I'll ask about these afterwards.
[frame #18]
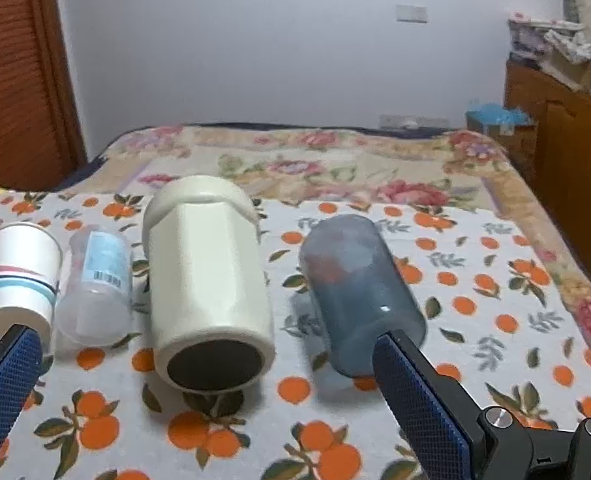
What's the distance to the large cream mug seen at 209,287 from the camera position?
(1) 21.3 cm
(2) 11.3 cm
(1)

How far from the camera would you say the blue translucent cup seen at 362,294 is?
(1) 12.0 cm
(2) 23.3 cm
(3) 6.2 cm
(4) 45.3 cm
(2)

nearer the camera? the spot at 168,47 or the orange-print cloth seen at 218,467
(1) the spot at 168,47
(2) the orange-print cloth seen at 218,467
(2)

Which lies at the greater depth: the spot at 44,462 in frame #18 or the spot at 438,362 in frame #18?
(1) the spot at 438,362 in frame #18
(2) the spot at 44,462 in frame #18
(1)

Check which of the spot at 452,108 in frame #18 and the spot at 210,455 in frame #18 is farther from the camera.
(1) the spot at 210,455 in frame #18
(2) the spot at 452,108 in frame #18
(2)

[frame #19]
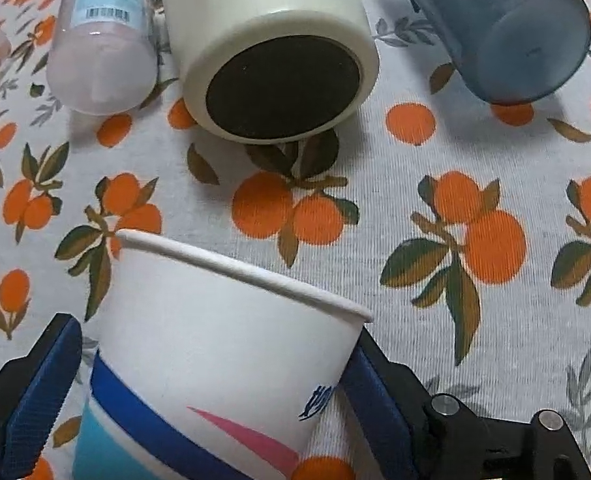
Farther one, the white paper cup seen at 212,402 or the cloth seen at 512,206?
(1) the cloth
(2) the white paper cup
(1)

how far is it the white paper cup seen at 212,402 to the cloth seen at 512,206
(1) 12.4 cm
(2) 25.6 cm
(1)

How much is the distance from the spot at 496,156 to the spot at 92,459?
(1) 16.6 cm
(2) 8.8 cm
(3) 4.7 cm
(1)

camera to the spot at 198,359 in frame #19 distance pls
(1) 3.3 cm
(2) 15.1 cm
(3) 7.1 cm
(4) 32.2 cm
(3)

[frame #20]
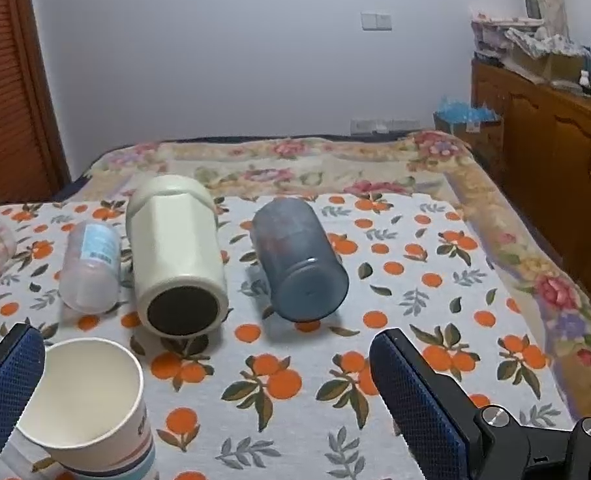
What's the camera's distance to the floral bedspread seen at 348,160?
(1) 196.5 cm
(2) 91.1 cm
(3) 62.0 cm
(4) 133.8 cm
(4)

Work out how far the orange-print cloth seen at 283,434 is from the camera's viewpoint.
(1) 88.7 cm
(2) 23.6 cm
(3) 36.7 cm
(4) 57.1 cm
(2)

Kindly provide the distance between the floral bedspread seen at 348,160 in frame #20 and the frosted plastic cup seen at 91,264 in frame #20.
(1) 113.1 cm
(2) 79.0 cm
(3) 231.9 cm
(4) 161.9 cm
(1)

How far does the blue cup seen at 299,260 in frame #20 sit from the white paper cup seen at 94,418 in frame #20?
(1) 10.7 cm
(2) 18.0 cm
(2)

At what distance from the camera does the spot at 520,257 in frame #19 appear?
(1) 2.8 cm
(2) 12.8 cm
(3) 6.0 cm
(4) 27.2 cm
(2)

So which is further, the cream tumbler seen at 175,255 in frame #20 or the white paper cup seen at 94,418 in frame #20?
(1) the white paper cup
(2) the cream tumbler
(2)

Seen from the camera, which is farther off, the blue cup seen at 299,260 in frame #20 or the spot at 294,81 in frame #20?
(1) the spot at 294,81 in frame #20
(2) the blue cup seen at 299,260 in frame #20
(1)

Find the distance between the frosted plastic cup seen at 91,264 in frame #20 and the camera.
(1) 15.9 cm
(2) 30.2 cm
(2)

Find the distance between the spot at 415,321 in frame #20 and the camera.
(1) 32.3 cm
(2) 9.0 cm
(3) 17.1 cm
(1)

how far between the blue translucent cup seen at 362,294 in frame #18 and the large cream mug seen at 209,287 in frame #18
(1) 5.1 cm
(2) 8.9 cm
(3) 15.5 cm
(2)

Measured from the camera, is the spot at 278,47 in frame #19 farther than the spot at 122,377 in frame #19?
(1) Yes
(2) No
(1)

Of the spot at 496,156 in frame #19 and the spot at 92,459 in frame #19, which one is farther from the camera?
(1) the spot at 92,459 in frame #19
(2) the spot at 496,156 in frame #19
(2)

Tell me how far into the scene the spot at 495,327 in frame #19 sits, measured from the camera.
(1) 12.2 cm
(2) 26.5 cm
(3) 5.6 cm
(1)

